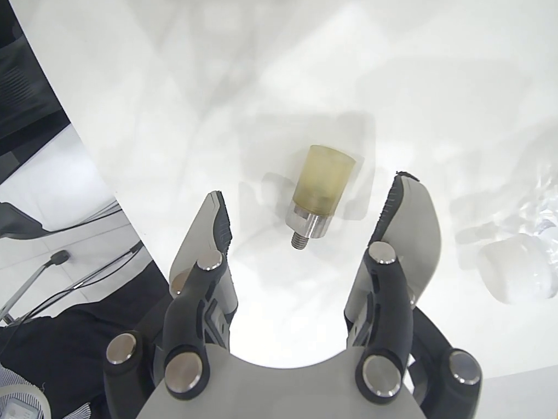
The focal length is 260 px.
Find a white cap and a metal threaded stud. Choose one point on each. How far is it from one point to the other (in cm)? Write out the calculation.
White cap: at (508, 270), depth ≈ 12.0 cm
Metal threaded stud: at (320, 192), depth ≈ 14.1 cm
Difference across the image ≈ 9.4 cm
Depth difference = 14.1 − 12.0 = 2.1 cm
Distance = √(difference across the image² + depth difference²) = √(9.4² + 2.1²) = 9.6 cm
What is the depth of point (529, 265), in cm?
11.7
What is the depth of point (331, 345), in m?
0.209
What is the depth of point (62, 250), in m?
0.928
